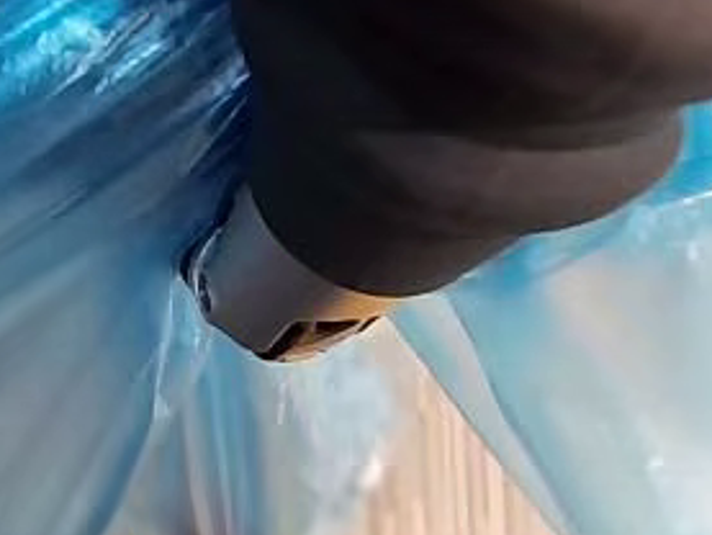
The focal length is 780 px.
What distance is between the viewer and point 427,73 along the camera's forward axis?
0.097 m

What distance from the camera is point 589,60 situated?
0.296 ft

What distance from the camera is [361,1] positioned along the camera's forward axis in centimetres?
9.4

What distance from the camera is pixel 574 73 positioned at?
0.302 ft

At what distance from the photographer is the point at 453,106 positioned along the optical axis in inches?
3.97
